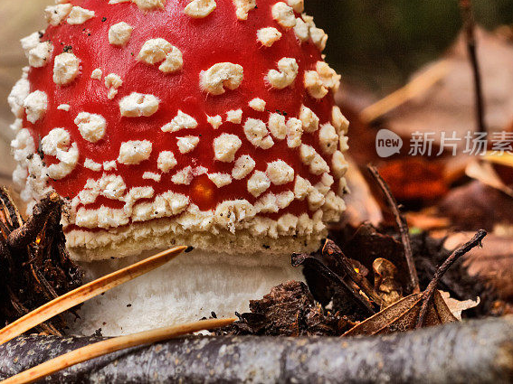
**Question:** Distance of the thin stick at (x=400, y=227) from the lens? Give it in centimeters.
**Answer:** The depth is 13.8 cm.

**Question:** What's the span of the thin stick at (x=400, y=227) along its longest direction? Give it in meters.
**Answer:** It's 0.019 m long.

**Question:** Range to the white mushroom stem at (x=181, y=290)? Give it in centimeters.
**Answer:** 13.1 cm, roughly.

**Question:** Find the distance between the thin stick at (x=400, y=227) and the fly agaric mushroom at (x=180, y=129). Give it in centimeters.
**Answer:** Around 3.6 cm.

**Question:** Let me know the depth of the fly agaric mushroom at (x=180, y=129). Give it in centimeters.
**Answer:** Estimated at 12.4 cm.

